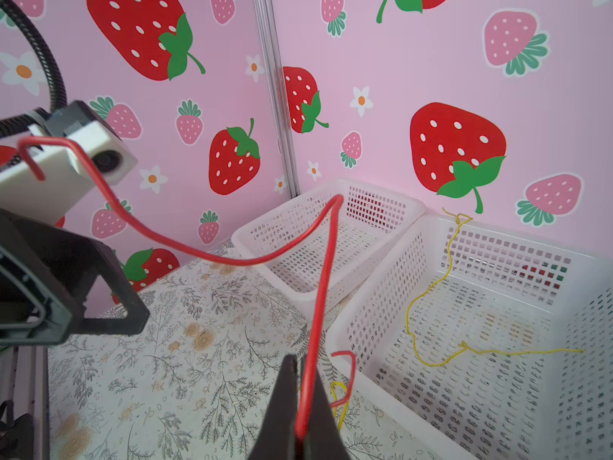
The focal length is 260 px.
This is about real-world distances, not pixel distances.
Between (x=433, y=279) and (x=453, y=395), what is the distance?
20.4 centimetres

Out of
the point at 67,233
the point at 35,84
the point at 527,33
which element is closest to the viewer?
the point at 67,233

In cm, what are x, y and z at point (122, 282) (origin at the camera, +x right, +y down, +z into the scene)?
(-13.2, 3.5, 18.1)

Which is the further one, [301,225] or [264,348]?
[301,225]

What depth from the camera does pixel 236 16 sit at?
62.8 centimetres

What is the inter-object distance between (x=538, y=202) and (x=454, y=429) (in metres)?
0.370

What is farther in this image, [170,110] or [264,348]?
[170,110]

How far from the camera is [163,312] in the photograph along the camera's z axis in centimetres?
54.2

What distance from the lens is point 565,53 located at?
1.172 feet

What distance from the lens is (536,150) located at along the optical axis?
423mm

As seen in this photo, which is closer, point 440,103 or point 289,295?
point 289,295

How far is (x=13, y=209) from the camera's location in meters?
0.153

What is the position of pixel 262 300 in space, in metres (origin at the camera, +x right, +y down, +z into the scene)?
(-0.092, 0.136, 0.532)

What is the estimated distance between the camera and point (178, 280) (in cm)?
61.7

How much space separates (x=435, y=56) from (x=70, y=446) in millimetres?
819

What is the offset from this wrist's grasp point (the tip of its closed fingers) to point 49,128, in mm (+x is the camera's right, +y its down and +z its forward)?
(-162, -109, 64)

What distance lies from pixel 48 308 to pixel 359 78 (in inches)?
25.03

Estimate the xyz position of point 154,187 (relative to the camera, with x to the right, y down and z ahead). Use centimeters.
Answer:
(-37.4, -9.8, 61.7)

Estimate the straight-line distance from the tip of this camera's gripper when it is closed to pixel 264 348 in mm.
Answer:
383

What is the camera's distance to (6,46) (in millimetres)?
400

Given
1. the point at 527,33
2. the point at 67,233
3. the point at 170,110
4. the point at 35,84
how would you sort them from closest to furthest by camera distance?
the point at 67,233 < the point at 527,33 < the point at 35,84 < the point at 170,110

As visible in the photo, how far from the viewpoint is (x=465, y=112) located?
46.8cm

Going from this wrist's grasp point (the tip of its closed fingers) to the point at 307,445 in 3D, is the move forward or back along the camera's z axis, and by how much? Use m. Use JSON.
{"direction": "back", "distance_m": 0.035}

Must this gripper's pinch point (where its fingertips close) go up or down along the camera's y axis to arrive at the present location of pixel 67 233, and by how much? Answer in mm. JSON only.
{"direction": "up", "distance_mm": 46}

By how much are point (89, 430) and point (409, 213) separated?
651mm

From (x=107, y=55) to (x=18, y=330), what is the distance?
1.901 ft

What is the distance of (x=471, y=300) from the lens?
0.457 metres
